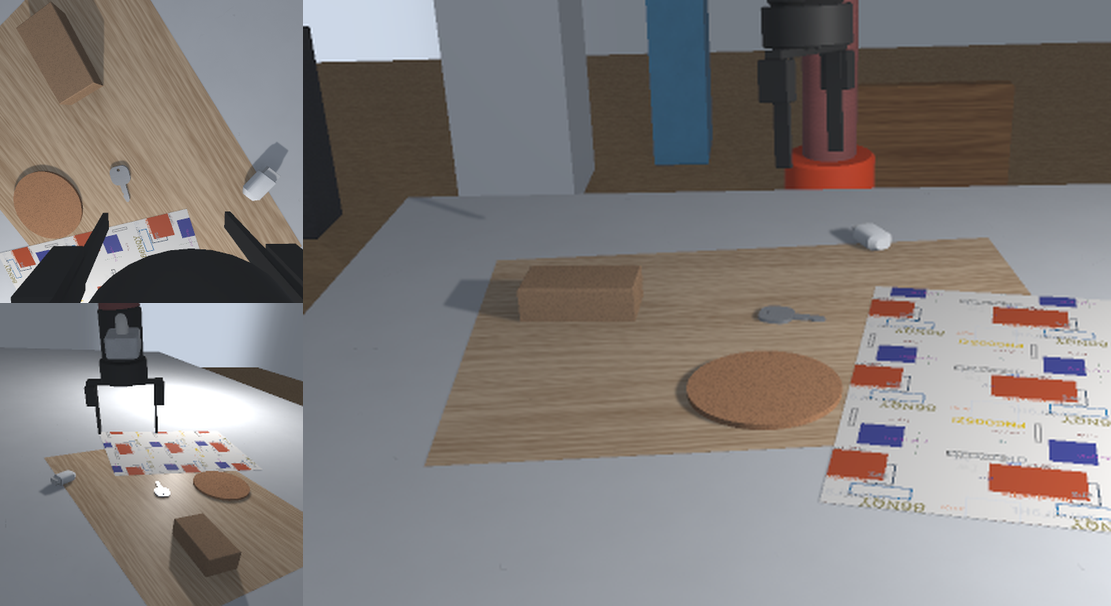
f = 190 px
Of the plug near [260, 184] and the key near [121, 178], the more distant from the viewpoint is the key.
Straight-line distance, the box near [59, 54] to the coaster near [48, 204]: 7.4 in.
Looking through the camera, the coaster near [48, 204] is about 10.3 in away.
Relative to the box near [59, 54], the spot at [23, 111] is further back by 1.8 in.
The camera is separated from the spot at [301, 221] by 9.0 in.
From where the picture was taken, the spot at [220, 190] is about 9.2 in away.
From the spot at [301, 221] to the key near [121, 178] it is 8.7 in.
